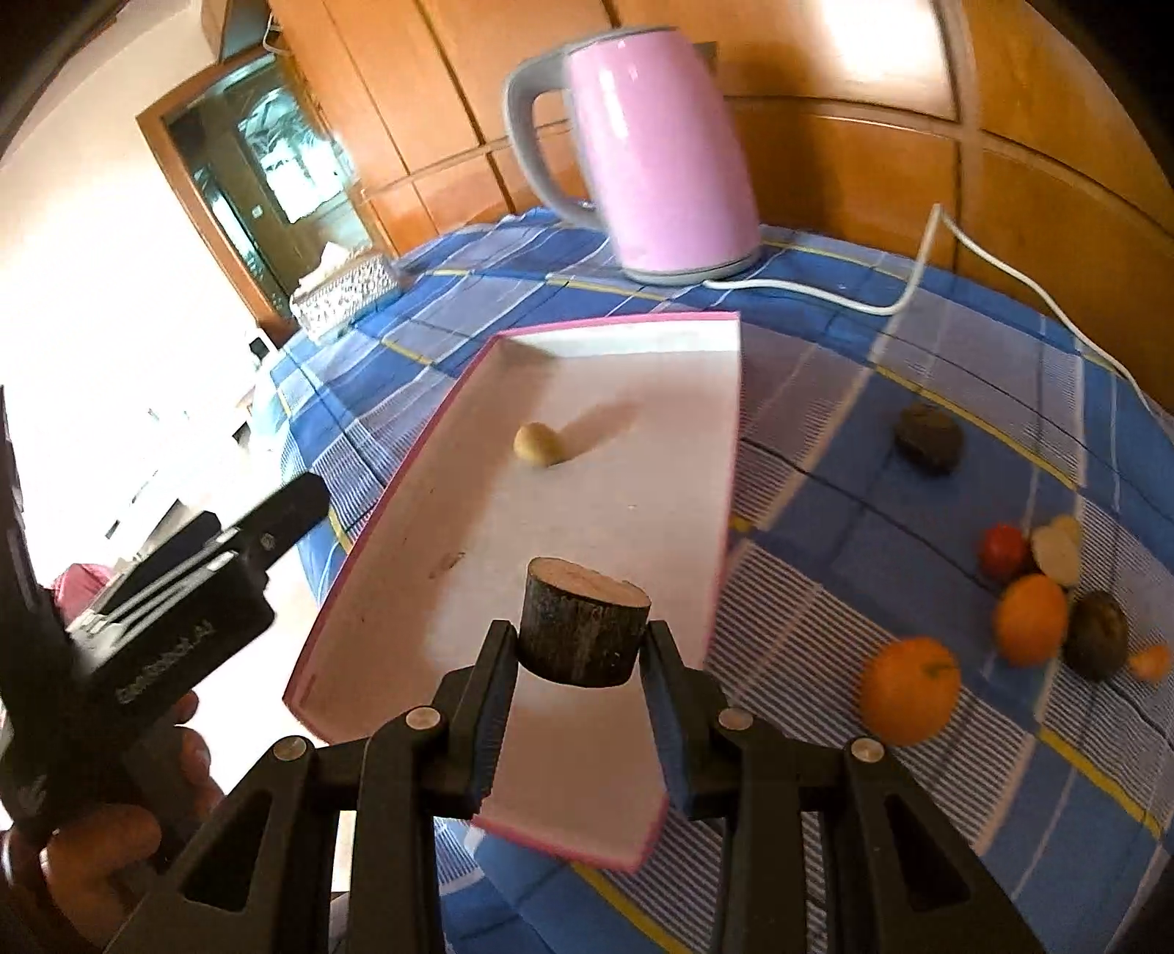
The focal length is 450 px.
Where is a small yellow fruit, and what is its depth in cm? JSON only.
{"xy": [538, 443], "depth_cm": 25.2}
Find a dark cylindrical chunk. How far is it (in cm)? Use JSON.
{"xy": [584, 624], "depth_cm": 10.5}
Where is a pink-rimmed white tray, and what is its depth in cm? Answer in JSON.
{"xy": [646, 469], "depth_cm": 24.0}
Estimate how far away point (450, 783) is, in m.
0.063
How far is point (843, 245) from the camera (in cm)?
33.6
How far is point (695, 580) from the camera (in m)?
0.193
